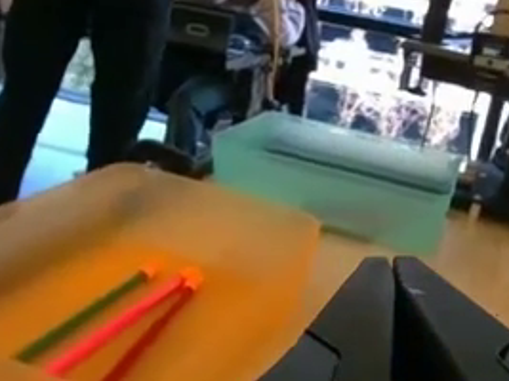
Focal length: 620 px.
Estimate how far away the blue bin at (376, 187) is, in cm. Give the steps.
True size ≈ 24.7 cm
Opposite edges: (215, 150), (448, 208)
Size in pixels = √((448 − 215)² + (208 − 150)²) = 240 px
Distance = focal length × true size / size in pixels = 620 × 24.7 / 240 = 63.8 cm
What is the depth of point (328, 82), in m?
3.212
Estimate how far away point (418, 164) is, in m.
0.773
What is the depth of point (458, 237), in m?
0.684
